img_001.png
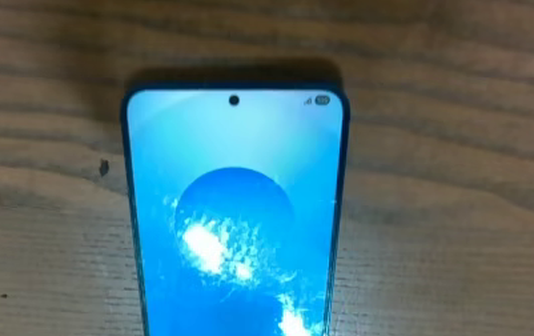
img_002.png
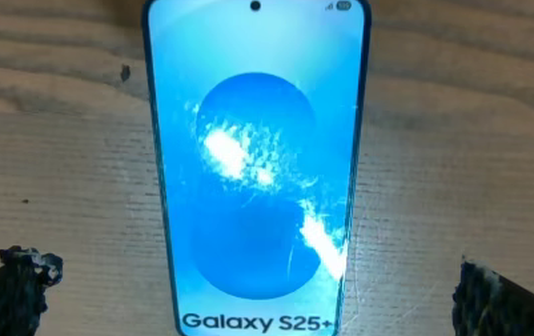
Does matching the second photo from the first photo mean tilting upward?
No.

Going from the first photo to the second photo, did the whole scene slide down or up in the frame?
Up.

